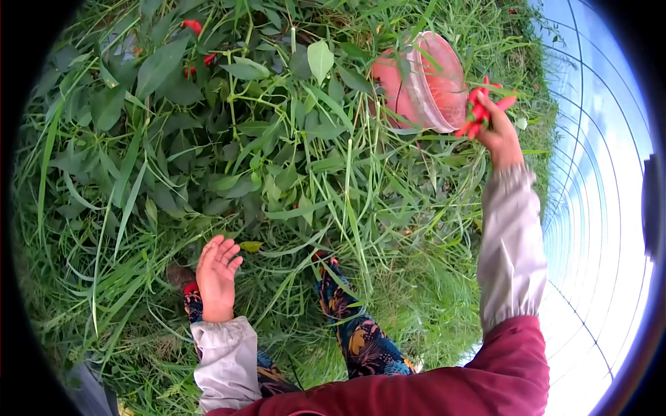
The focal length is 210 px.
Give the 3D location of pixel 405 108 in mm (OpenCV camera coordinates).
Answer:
(186, -266, 495)

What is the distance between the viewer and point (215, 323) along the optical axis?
28.5 cm

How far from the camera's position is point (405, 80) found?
0.415 m

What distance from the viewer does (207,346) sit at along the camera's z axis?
259 mm

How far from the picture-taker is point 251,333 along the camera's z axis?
314 millimetres

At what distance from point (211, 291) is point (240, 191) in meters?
0.186

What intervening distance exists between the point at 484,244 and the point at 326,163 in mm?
314

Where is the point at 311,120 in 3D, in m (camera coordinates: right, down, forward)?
(-0.034, -0.133, 0.297)

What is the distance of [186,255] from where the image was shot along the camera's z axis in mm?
654

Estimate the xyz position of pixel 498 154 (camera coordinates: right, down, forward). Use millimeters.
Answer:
(280, -93, 276)

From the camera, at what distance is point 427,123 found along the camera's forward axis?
0.478 metres

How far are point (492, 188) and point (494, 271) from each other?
0.135 metres

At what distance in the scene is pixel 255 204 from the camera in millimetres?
451

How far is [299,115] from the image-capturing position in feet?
0.855

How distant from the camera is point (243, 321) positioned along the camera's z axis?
1.031 ft
